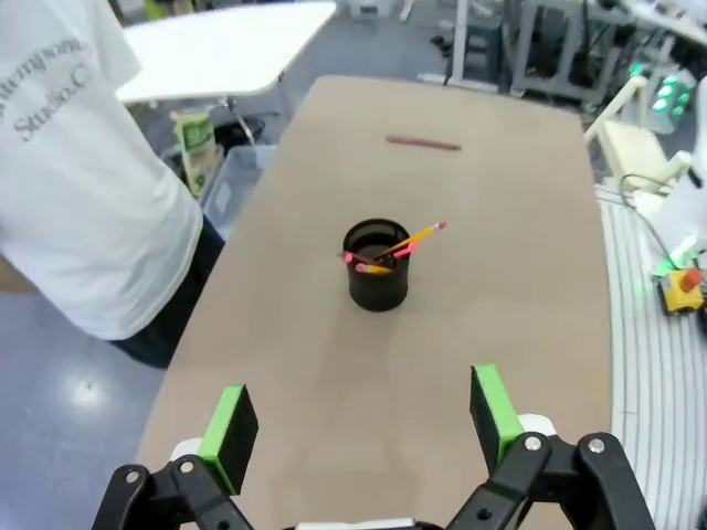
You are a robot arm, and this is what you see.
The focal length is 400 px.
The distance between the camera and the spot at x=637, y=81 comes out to 92 cm.
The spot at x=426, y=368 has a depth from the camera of 49 cm.
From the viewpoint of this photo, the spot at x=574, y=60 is 202 cm away.
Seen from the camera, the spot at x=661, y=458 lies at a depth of 50 cm.
